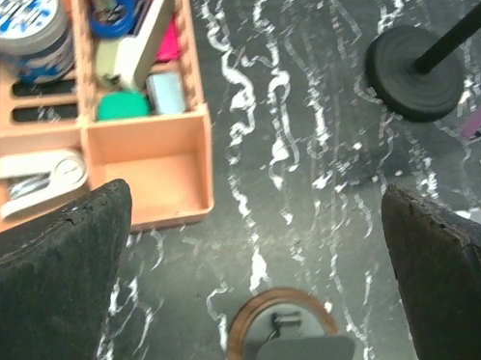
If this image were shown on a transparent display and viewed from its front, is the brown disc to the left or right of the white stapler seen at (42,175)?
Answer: right
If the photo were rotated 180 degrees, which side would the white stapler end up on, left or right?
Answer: right
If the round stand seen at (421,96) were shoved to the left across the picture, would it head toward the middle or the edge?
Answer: the middle
